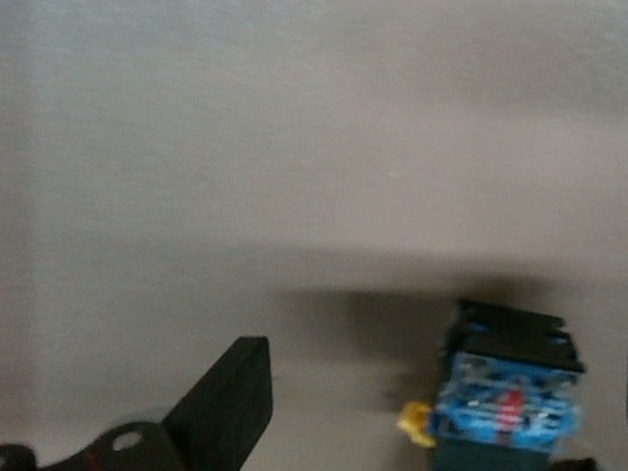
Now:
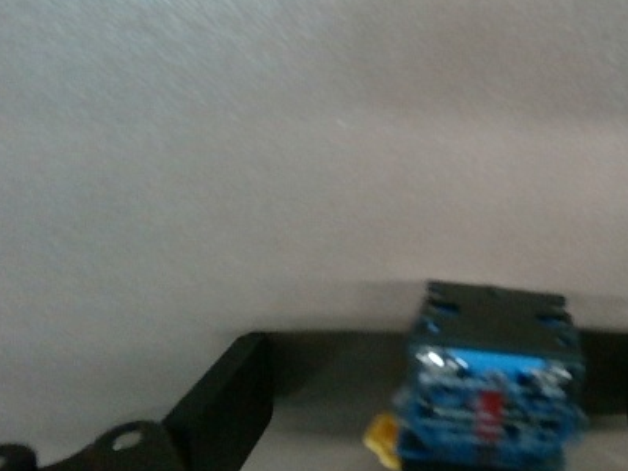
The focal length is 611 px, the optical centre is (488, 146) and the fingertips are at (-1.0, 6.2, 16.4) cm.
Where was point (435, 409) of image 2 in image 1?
[470, 402]
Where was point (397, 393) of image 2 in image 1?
[441, 388]
